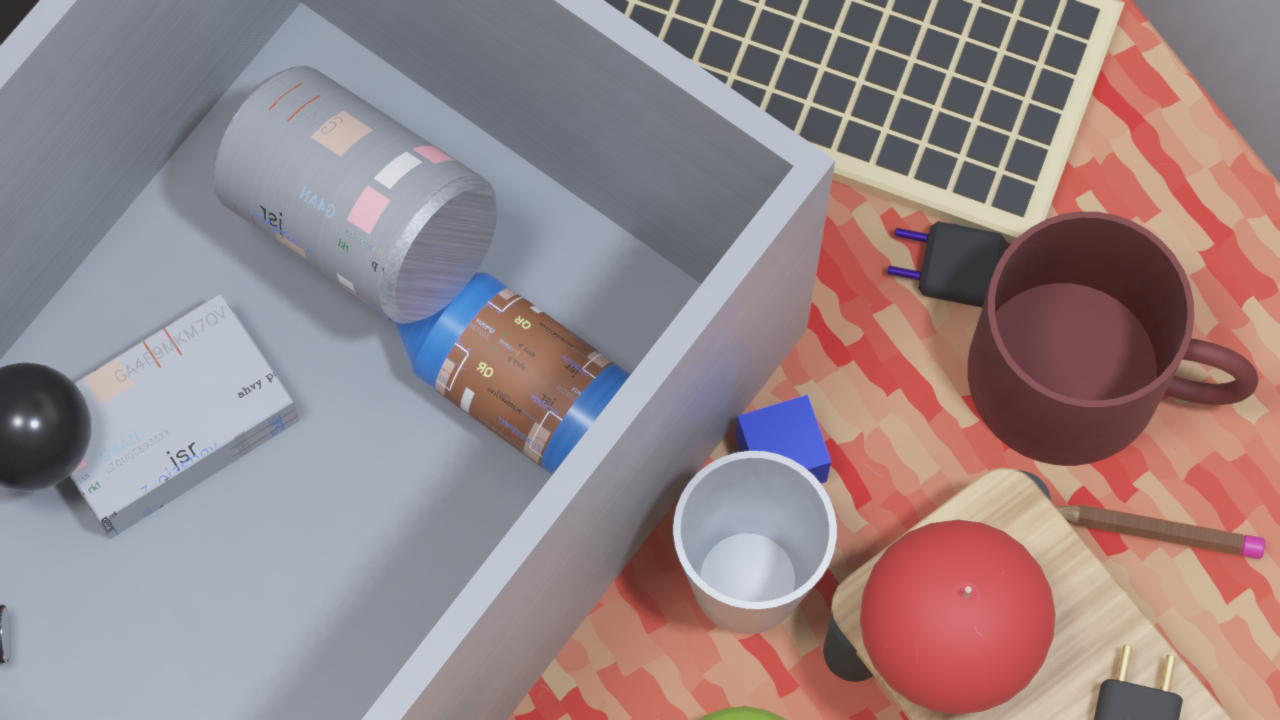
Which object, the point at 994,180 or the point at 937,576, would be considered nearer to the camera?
the point at 937,576

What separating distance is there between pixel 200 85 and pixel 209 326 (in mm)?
117

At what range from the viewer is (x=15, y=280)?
1.537m

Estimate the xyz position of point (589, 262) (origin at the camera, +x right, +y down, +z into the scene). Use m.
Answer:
(-0.023, -0.045, 1.599)

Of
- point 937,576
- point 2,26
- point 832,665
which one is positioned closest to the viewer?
point 937,576

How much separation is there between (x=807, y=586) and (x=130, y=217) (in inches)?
14.84

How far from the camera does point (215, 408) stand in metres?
1.543

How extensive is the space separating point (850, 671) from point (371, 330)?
27.2 centimetres

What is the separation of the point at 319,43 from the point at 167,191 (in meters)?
0.102

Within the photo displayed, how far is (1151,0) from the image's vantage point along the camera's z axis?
205.2 centimetres

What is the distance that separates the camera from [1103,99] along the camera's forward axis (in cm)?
162.8

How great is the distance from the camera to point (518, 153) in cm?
161.2

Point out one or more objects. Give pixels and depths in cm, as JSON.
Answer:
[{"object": "box", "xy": [176, 414], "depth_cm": 154.2}, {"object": "plug", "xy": [954, 262], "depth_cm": 158.7}]

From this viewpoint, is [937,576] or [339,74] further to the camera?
[339,74]

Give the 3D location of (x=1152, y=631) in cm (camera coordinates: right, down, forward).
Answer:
(22.1, 11.7, 148.6)

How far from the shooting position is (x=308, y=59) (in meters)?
1.628

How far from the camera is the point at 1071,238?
153.6cm

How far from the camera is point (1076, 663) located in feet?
4.860
